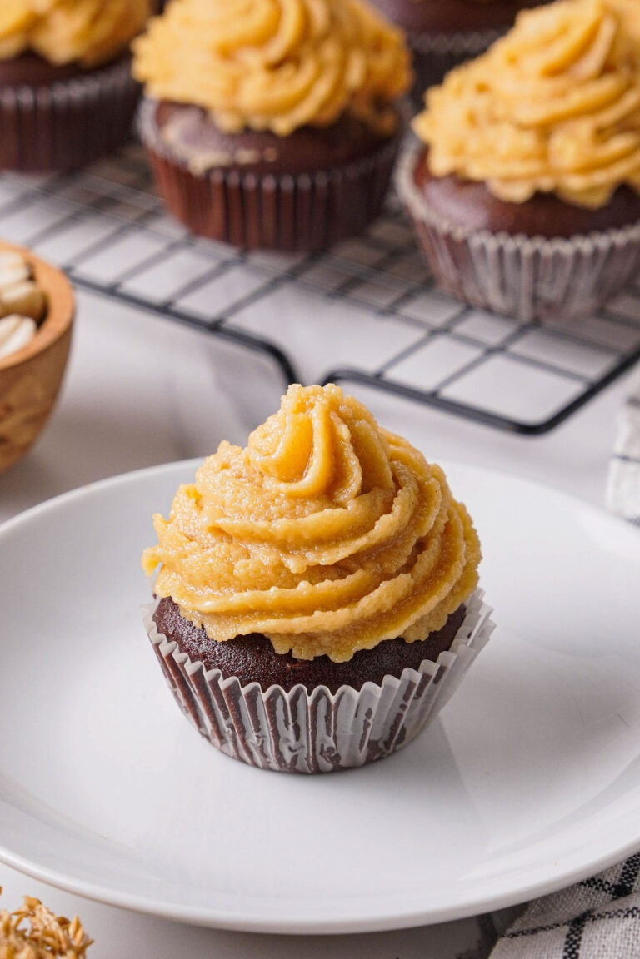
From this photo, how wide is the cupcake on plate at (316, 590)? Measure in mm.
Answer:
Roughly 70 millimeters.
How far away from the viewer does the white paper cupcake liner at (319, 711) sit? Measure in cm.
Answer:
Somewhere near 41.3 centimeters.
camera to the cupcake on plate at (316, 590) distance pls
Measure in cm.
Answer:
Roughly 40.2 centimeters.
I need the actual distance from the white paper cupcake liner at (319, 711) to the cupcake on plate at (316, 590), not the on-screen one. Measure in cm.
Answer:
I get 2.8 centimeters.
